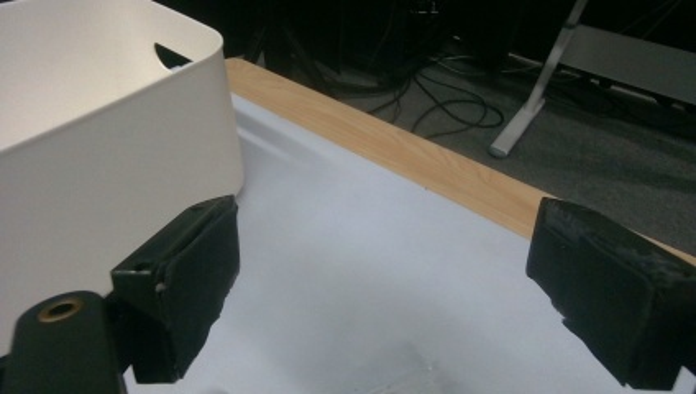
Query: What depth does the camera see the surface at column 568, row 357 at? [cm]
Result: roughly 25.7 centimetres
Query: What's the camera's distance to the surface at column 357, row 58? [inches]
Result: roughly 59.0 inches
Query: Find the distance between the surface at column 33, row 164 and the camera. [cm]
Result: roughly 17.8 centimetres
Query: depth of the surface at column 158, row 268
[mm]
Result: roughly 62 millimetres
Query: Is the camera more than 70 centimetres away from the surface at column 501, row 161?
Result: yes
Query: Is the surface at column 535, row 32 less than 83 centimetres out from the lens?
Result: no
